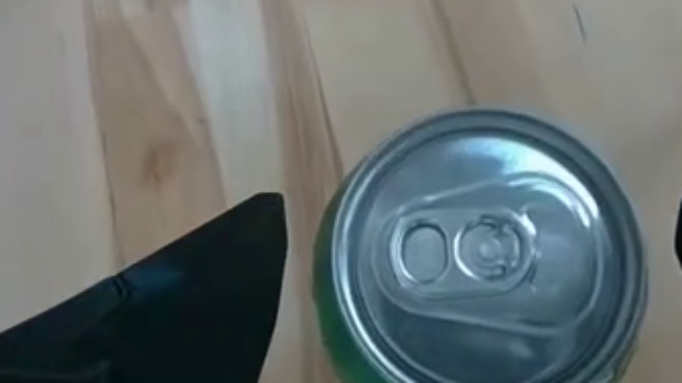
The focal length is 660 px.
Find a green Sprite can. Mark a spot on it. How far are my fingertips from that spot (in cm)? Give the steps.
Where the fingertips would meet: at (500, 228), depth ≈ 10.9 cm
Green Sprite can: at (484, 270), depth ≈ 11.4 cm
Ahead = object depth - fingertip depth = 11.4 - 10.9 = 0.5 cm
Right of the fingertips ≈ -0.2 cm
Down from the fingertips ≈ 0.8 cm
Straight-line distance = √(ahead² + right² + down²) = √(0.5² + (-0.2)² + 0.8²) = 1.0 cm
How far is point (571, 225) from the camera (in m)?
0.117
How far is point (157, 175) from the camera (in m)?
0.244
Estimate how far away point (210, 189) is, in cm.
24.3
